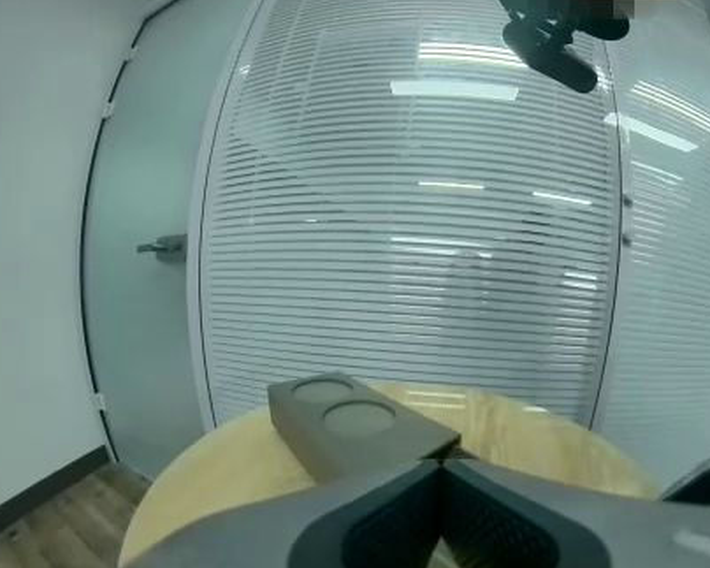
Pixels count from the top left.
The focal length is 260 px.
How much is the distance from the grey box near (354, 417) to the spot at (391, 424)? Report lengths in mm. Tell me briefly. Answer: Around 44 millimeters, point to point.
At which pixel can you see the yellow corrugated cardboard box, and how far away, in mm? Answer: I don't see any yellow corrugated cardboard box in this image.
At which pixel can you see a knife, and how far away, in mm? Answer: This image doesn't seem to have a knife in it.
